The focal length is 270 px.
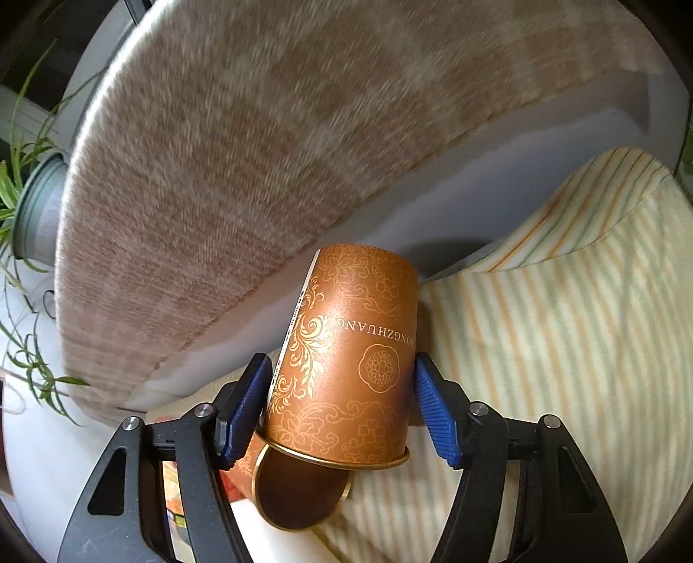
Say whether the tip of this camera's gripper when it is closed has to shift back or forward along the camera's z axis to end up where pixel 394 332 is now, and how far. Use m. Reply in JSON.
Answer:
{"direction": "back", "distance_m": 0.027}

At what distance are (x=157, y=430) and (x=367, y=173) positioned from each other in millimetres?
139

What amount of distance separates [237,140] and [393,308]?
95 millimetres

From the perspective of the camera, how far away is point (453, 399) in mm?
79

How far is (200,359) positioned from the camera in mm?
257

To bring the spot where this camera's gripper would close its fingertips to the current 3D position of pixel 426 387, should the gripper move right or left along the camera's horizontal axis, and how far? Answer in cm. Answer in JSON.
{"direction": "right", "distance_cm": 3.1}

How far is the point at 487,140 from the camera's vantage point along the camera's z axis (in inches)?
4.45

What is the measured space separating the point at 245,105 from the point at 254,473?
168mm

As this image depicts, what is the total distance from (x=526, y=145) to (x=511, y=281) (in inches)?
3.42

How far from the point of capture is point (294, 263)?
0.165m

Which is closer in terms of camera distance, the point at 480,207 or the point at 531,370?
the point at 531,370

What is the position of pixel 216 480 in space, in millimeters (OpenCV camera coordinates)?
(-32, 50, 50)

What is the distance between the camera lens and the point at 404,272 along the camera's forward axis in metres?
0.116

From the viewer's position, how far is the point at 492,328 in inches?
4.81

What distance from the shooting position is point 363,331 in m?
0.098

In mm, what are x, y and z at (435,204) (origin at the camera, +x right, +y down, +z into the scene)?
(56, -50, 148)

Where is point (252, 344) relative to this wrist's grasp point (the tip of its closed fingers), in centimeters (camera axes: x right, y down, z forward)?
(-8.9, 1.9, 11.7)

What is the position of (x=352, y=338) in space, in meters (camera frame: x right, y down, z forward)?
(0.004, 0.018, 0.097)

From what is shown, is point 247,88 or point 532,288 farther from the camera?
point 532,288

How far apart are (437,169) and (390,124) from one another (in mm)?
41

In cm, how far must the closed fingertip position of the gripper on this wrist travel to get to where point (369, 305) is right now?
4.1

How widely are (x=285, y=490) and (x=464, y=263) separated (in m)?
0.170

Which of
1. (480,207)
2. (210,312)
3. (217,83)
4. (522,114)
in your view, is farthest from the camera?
(210,312)

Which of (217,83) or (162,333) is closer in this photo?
(217,83)

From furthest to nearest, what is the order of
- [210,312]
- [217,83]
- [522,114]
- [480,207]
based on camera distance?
1. [210,312]
2. [480,207]
3. [522,114]
4. [217,83]

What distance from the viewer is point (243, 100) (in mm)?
77

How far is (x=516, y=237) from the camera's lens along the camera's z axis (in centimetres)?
12.4
